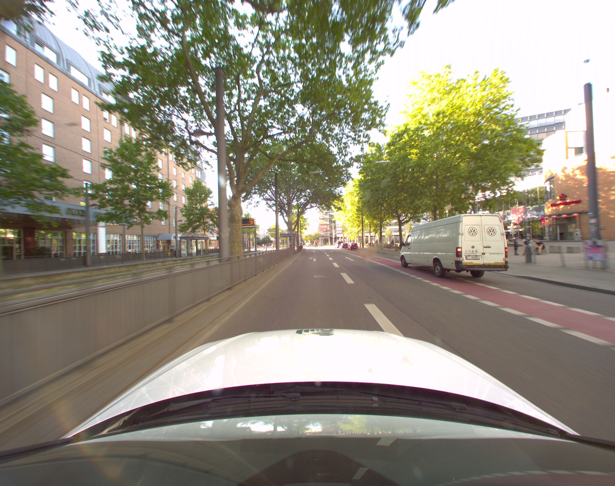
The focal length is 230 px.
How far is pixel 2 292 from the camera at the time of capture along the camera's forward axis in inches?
70.4

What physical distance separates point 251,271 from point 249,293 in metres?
2.25

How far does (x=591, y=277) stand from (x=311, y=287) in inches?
409

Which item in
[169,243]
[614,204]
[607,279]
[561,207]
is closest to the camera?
[607,279]

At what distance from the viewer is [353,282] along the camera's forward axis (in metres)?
8.80

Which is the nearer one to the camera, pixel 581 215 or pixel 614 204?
pixel 614 204

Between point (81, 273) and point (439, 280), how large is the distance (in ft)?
63.3

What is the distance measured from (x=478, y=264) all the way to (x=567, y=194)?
124ft

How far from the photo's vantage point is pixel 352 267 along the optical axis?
14399mm

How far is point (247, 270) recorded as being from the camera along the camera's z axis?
8403 millimetres

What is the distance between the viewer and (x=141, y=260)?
22.0 meters

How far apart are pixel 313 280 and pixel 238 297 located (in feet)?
12.1

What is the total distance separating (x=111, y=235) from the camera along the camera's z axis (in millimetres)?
33944

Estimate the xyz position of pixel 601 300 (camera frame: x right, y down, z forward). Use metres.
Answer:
(7.48, 1.51, 5.94)

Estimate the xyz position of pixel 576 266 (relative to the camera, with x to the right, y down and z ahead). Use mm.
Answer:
(12735, 1159, 11050)

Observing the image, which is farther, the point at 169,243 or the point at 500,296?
the point at 169,243

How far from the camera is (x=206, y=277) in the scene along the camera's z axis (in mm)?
5216

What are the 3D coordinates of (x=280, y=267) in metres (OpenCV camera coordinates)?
(-1.91, 1.55, 14.11)

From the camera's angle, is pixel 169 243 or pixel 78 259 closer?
pixel 78 259

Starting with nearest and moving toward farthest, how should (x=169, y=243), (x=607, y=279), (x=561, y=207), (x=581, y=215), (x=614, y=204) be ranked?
(x=607, y=279)
(x=614, y=204)
(x=581, y=215)
(x=561, y=207)
(x=169, y=243)

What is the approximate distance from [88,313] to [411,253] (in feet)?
43.4

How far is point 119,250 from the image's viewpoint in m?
35.0

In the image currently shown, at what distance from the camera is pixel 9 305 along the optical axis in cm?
182
